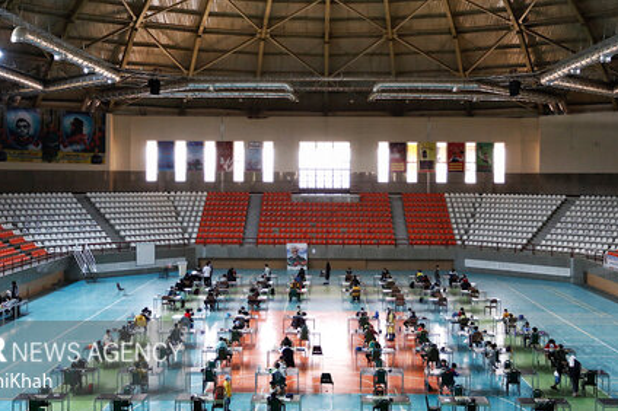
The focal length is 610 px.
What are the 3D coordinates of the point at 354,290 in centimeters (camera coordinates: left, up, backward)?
(-230, -424, -3072)

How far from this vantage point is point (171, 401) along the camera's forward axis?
17853 millimetres

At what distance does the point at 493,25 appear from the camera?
40035mm

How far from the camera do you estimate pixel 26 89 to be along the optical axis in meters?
41.9

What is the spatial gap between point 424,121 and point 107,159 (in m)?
26.2

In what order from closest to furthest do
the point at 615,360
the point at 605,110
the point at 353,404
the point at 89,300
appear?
the point at 353,404, the point at 615,360, the point at 89,300, the point at 605,110

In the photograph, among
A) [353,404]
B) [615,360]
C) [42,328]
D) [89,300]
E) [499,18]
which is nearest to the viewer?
[353,404]

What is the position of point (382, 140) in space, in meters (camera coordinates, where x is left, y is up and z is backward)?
(-6.24, 5.50, -51.65)

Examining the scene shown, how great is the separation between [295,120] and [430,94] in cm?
1377

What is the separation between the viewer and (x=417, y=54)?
44.4 m

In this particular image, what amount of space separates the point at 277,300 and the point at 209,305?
472 cm

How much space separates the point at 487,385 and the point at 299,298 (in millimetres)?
14012

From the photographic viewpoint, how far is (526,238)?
144ft

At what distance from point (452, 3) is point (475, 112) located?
47.0 feet

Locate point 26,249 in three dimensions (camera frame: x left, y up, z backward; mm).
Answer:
(16740, -2623, -36870)

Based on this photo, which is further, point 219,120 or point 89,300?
point 219,120

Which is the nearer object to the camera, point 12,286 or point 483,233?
point 12,286

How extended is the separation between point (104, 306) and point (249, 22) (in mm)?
20561

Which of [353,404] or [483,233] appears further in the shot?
[483,233]

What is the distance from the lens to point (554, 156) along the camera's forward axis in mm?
47702

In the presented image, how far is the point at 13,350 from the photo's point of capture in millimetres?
22645

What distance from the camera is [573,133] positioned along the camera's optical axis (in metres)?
46.9

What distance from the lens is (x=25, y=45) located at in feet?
131
